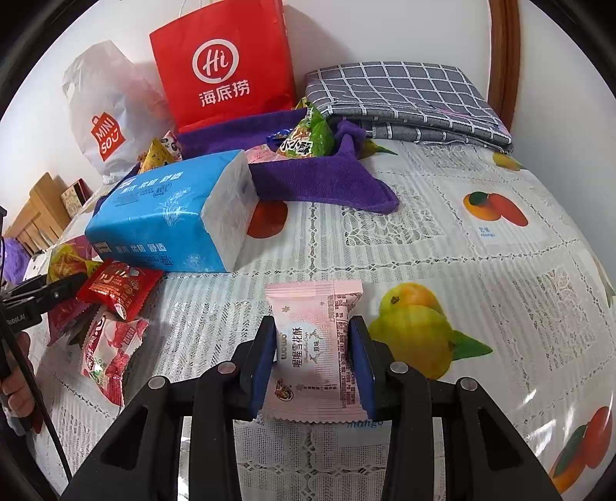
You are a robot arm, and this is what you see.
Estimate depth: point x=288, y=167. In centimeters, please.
Close to 18.8 cm.

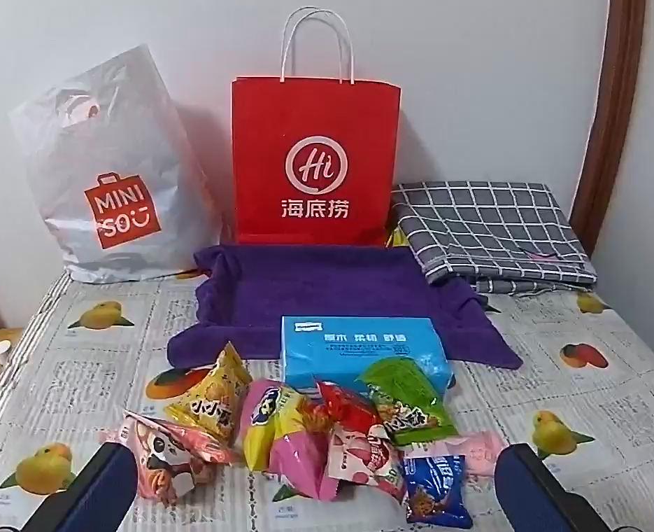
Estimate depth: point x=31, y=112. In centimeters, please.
Close to 43.8 cm.

